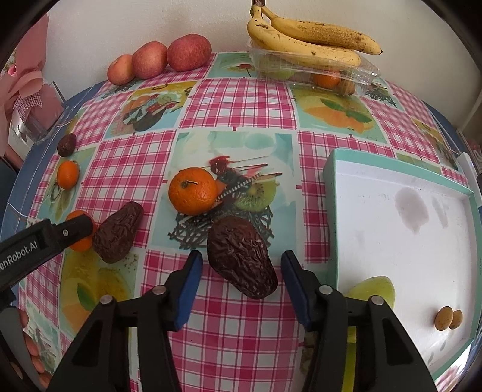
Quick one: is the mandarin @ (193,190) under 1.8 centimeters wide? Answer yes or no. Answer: No
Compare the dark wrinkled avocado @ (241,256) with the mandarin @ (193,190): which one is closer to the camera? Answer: The dark wrinkled avocado
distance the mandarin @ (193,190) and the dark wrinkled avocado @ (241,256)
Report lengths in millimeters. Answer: Roughly 54 millimeters
